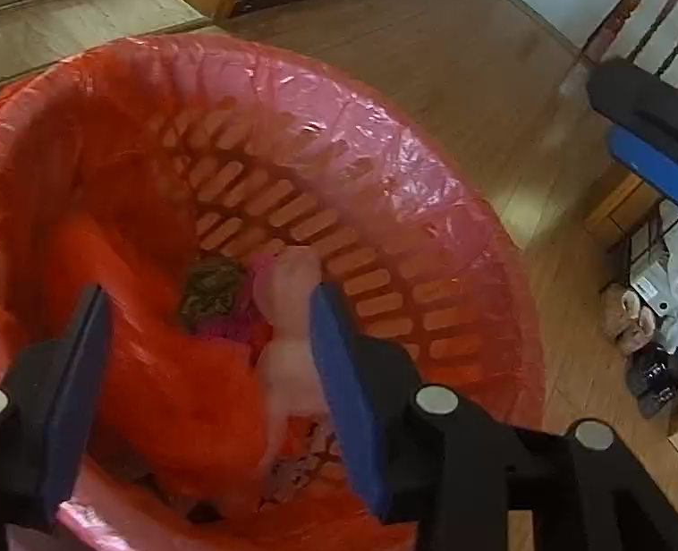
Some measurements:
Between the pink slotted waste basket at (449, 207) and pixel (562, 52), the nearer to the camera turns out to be the pink slotted waste basket at (449, 207).
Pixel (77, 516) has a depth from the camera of 13.8 cm.
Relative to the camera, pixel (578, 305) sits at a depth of 161.8 cm.
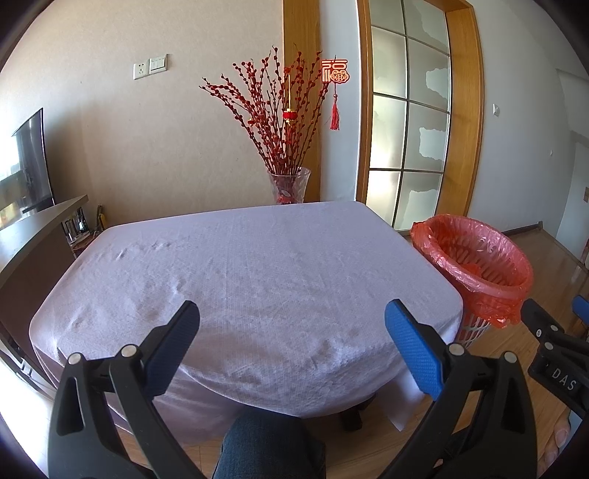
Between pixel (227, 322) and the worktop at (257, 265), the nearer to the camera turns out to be pixel (227, 322).
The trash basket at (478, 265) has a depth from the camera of 44.5 cm.
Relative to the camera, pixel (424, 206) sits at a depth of 163.3 cm.
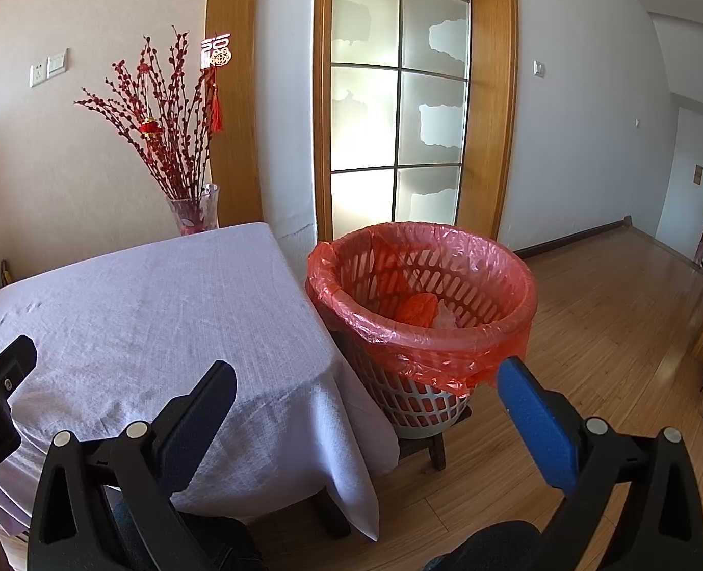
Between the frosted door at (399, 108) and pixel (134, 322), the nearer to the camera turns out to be pixel (134, 322).
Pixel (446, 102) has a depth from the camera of 142.9 cm.
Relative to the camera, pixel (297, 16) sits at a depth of 74.8 cm.
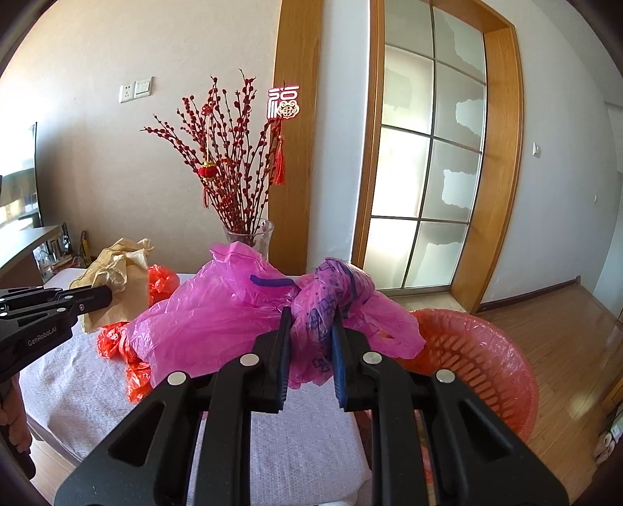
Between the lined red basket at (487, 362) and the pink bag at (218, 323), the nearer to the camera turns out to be the pink bag.
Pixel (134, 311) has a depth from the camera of 15.6 cm.
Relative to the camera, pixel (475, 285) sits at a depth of 136.2 cm.
